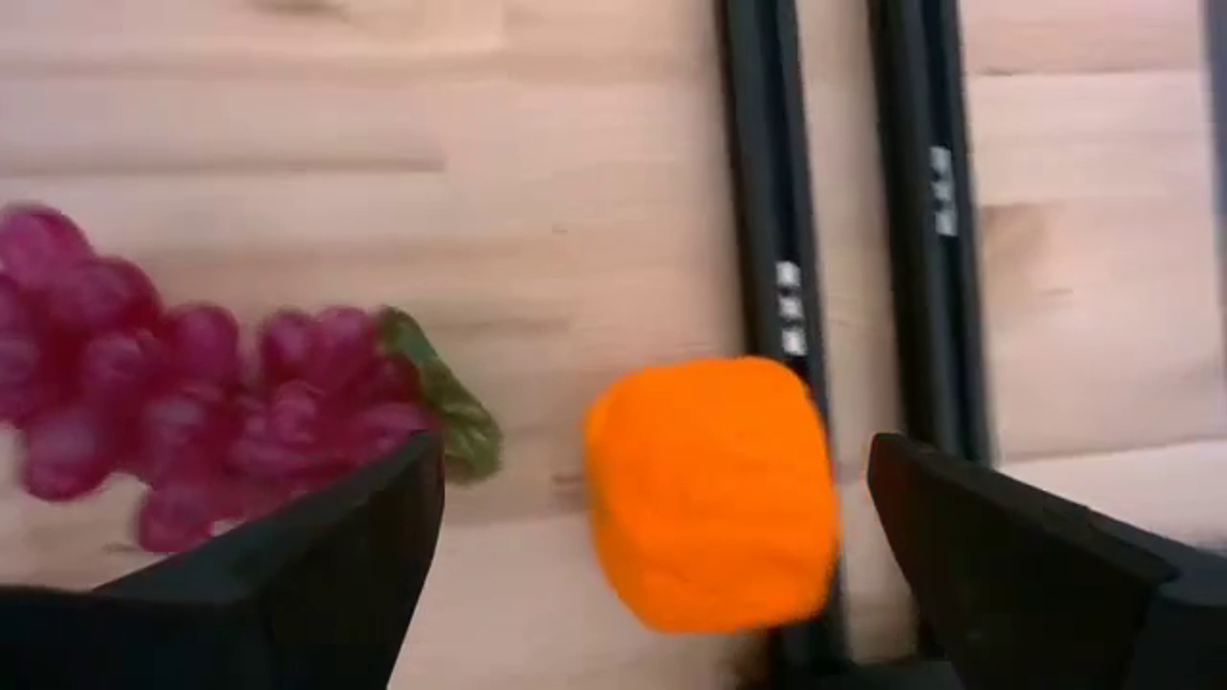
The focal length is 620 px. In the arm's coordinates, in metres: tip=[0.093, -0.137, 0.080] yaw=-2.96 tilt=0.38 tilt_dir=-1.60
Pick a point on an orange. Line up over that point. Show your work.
Orange: pixel (710, 487)
Going straight down, the gripper lands at: (627, 418)
Gap right in the image ≈ 0.021 m
Gap up in the image ≈ -0.018 m
Image right, in the arm's axes = (cos(yaw), sin(yaw)) = (cos(-2.96), sin(-2.96)) = (-0.984, -0.181)
Image up, in the arm's axes = (-sin(yaw), cos(yaw)) = (0.181, -0.984)
Move = gap right × image right + gap up × image up = 0.021 × (-0.984, -0.181) + (-0.018) × (0.181, -0.984) = (-0.024, 0.014) m
Target = tip + move = (0.093, -0.137) + (-0.024, 0.014) = (0.069, -0.123) m
Length of the move = √((-0.024)² + 0.014²) = 0.028 m
Already lined up (within 0.02 m)? 0.028 ≥ 0.02, so no
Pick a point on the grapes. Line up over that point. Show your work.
Grapes: pixel (175, 386)
Going straight down, the gripper lands at: (627, 418)
Gap right in the image ≈ -0.115 m
Gap up in the image ≈ 0.009 m
Image right, in the arm's axes = (cos(yaw), sin(yaw)) = (cos(-2.96), sin(-2.96)) = (-0.984, -0.181)
Image up, in the arm's axes = (-sin(yaw), cos(yaw)) = (0.181, -0.984)
Move = gap right × image right + gap up × image up = -0.115 × (-0.984, -0.181) + 0.009 × (0.181, -0.984) = (0.115, 0.012) m
Target = tip + move = (0.093, -0.137) + (0.115, 0.012) = (0.208, -0.125) m
Length of the move = √(0.115² + 0.012²) = 0.116 m
Already lined up (within 0.02 m)? 0.116 ≥ 0.02, so no
